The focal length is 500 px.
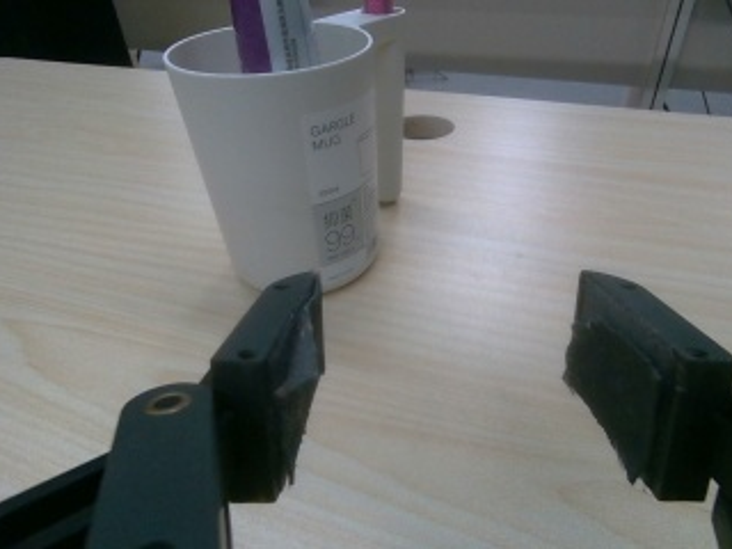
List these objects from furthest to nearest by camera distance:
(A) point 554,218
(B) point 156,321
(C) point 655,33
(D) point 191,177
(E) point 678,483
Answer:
(C) point 655,33 > (D) point 191,177 > (A) point 554,218 > (B) point 156,321 > (E) point 678,483

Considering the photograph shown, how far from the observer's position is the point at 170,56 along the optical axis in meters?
0.185

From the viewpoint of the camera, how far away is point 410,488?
15.0 centimetres

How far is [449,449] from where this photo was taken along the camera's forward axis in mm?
158

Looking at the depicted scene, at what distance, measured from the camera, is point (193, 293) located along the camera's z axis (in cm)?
23.2

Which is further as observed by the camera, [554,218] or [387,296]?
[554,218]

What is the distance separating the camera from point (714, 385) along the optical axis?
0.211 feet

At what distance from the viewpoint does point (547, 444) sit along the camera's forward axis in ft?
0.514

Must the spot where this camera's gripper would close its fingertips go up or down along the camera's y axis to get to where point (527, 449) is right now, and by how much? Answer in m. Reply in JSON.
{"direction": "down", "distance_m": 0.050}

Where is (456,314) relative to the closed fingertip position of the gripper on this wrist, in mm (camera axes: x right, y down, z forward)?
(21, 10, 97)

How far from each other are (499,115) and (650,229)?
17.5 cm

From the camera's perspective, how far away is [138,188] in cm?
31.8

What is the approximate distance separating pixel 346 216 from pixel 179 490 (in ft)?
0.514

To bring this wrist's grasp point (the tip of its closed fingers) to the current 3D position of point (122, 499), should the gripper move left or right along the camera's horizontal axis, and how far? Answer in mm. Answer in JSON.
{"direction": "left", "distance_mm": 42}

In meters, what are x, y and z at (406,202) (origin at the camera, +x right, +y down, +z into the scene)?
(0.023, -0.041, 0.285)

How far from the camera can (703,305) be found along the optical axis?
0.656 feet

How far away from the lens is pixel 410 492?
0.487 ft

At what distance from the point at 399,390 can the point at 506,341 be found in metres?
0.048

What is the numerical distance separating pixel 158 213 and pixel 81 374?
119mm

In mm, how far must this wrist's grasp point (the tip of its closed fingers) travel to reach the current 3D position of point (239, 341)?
51

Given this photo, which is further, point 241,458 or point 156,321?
point 156,321

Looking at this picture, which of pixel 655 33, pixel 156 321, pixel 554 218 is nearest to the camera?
pixel 156 321

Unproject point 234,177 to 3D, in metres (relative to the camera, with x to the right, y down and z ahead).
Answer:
(-0.048, -0.036, 0.186)

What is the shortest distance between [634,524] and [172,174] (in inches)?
12.25

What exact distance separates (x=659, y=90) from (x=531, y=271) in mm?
1435

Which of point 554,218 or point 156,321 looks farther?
point 554,218

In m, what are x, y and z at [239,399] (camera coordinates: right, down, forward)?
(-0.018, 0.017, 0.071)
